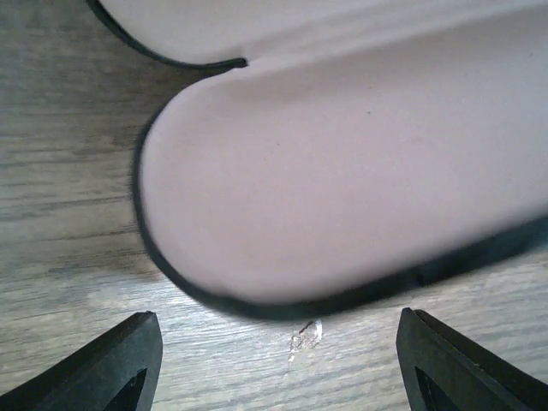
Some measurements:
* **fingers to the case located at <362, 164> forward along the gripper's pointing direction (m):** 0.033
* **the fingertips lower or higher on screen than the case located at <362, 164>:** lower
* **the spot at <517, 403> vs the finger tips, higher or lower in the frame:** lower
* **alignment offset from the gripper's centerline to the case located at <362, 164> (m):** right 0.027, then up 0.038
